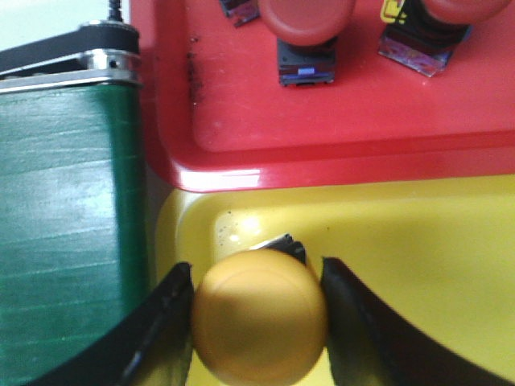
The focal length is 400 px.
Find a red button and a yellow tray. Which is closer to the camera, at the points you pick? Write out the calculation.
Red button: at (299, 22), depth: about 15.5 cm
Yellow tray: at (430, 244), depth: about 22.3 cm
Depths: 15.5 < 22.3
Answer: red button
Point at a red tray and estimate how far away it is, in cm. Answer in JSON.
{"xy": [228, 129], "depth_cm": 23.3}
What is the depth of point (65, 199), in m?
0.17
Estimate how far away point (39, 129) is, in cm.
17.2
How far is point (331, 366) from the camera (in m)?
0.10
